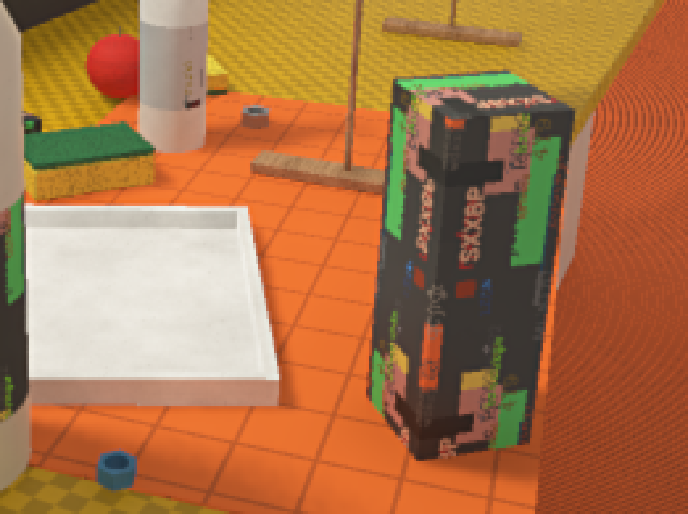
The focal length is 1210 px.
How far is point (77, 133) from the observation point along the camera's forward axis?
3.269ft

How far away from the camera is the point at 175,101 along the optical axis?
103.8 centimetres

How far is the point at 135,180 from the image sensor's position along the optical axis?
98.3cm

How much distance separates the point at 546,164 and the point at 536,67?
76.4cm

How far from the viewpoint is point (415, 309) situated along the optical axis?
66.1cm

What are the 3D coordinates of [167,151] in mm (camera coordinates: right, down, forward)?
(-154, -92, 1059)

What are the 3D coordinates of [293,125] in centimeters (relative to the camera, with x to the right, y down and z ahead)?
(-4.6, -12.3, 114.4)

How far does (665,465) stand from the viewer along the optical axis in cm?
186.9

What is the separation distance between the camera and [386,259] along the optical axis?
68.7cm

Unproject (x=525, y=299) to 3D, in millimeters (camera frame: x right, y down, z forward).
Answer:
(94, 21, 663)

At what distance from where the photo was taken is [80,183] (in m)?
0.957

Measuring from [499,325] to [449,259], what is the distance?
54mm

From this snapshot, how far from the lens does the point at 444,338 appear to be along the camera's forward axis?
0.653m

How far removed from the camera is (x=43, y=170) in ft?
3.072
